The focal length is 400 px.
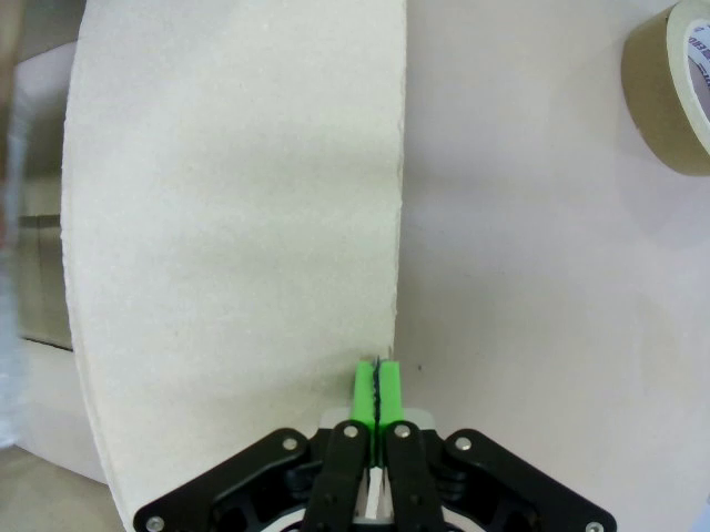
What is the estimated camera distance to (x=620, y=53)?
0.178m

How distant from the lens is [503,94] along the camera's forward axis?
0.190 meters

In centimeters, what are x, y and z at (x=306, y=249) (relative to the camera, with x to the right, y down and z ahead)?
(-1.6, -0.8, 13.1)

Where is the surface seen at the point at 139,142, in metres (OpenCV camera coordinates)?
(-0.074, -0.045, 0.115)

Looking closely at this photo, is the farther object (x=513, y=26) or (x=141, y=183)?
(x=513, y=26)

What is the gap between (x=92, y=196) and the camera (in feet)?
0.378

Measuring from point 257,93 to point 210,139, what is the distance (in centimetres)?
2.2

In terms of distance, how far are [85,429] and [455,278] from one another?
289 mm

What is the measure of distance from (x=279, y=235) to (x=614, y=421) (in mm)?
252

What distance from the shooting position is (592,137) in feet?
0.623

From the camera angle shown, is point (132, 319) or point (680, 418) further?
point (680, 418)

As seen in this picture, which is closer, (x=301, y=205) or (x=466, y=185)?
(x=301, y=205)

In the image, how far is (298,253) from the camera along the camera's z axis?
0.428ft

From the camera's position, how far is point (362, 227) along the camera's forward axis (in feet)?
0.433

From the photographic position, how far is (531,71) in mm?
186

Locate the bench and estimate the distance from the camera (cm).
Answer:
[533,277], 20.6 cm

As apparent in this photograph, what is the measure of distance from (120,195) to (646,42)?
269 millimetres

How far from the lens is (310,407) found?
0.141 meters
